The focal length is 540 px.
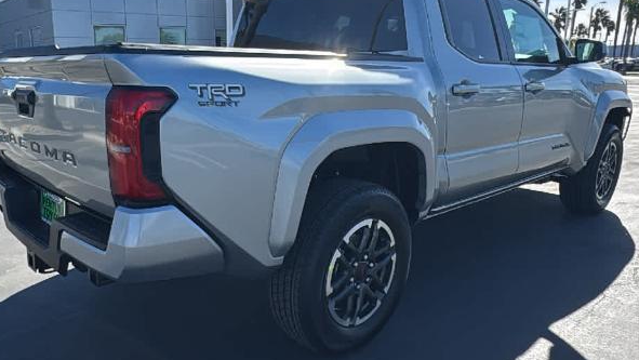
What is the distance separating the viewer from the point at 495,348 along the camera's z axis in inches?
117

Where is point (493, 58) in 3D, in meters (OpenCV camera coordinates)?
(1.16, -0.83, 3.88)

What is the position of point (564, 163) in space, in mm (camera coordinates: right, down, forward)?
(1987, -136, 4815)

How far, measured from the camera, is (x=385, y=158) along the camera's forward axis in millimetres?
3188

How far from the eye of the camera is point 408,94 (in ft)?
9.66

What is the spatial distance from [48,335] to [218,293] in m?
1.07

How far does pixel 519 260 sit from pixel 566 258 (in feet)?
1.14

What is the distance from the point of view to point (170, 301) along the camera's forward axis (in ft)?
10.8

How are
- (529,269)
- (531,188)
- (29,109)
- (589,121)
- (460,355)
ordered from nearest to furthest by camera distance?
(29,109) < (460,355) < (529,269) < (589,121) < (531,188)

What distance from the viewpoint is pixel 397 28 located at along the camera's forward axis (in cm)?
333

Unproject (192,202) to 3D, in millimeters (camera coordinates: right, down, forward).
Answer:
(-489, 88, 2012)

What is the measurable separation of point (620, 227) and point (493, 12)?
2.42 meters

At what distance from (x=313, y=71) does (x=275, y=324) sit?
1484 millimetres

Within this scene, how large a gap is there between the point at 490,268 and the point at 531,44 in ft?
5.80

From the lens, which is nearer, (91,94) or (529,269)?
(91,94)

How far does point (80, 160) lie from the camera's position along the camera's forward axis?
2101 mm

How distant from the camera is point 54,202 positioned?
8.07ft

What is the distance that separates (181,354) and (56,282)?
4.32ft

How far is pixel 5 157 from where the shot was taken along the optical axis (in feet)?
9.40

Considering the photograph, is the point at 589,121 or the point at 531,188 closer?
the point at 589,121

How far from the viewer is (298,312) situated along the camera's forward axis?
8.21 ft

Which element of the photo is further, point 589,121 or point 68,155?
point 589,121

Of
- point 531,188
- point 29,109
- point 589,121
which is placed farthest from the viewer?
point 531,188
